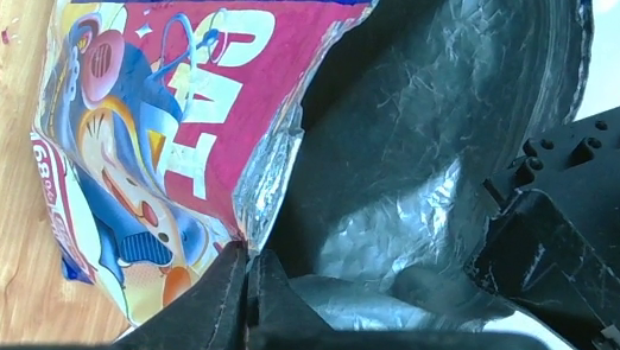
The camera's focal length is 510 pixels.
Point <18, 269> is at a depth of 364 millimeters.
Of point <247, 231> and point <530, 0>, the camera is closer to point <247, 231>.
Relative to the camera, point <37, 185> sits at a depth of 363 millimeters.
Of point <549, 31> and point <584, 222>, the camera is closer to point <584, 222>.
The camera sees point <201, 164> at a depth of 144 millimeters.
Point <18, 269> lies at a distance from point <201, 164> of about 300 millimeters.
